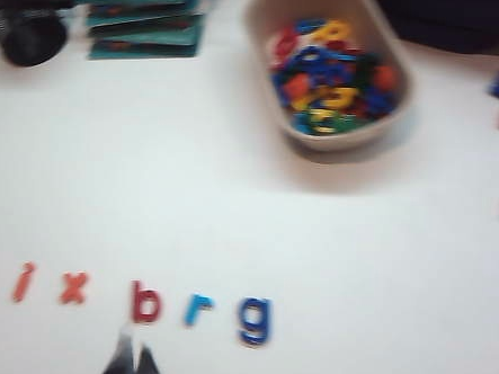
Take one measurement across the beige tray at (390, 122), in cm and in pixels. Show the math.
True span ≈ 11.1 cm
Edge pixels: (268, 78), (395, 38)
Span in the image = √((395 − 268)² + (78 − 38)²) = 133 px
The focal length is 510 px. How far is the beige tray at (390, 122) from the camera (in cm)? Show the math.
Distance = focal length × true span / span in the image = 510 × 11.1 / 133 = 42.6 cm
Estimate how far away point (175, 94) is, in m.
0.52
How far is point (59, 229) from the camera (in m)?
0.46
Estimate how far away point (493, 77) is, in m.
0.45
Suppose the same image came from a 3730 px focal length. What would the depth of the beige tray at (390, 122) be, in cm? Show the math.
Distance = focal length × true span / span in the image = 3730 × 11.1 / 133 = 311.3 cm
